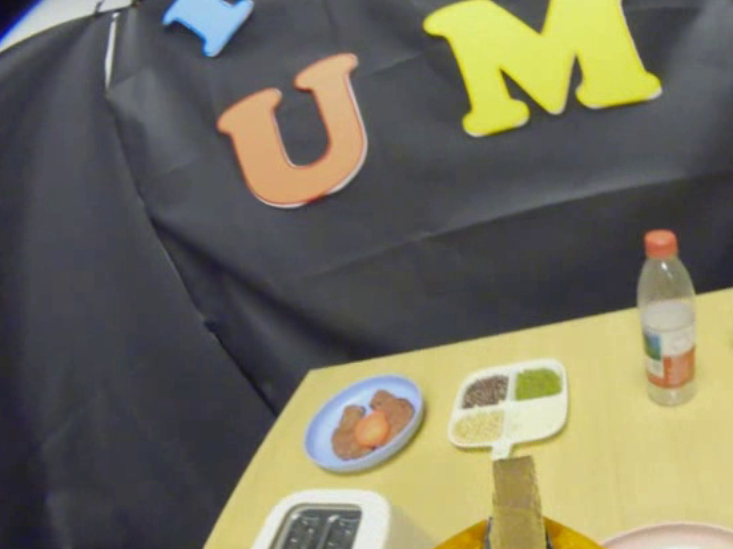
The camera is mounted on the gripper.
The surface at [444, 129] and the divided tray @ [510, 404]: which is further from the camera?
The surface at [444, 129], I'd say.

Can you tell how far the surface at [693, 210] is from the camera? Use m.
I'd estimate 0.600 m.

How far is the surface at [568, 129] from where the picture was taken? Use m.
I'd say 0.651 m.

